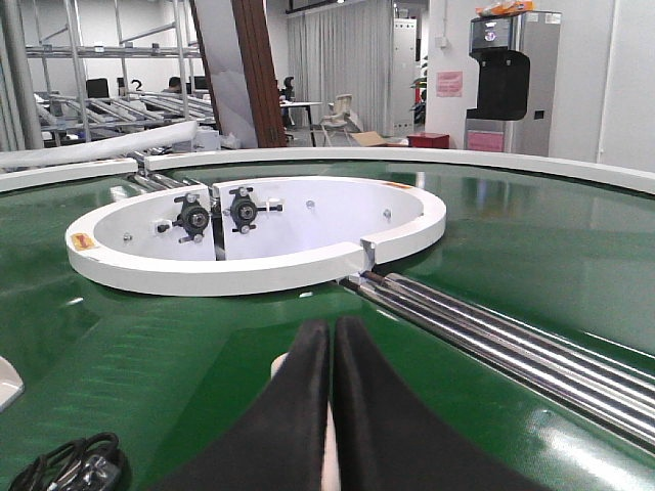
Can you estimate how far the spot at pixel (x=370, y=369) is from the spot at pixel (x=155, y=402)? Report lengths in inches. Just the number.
15.5

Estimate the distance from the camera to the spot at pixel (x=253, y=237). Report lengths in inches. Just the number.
46.2

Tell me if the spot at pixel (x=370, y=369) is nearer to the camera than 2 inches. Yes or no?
No

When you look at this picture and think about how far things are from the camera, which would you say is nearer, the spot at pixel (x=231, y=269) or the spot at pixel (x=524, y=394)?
spot at pixel (x=524, y=394)

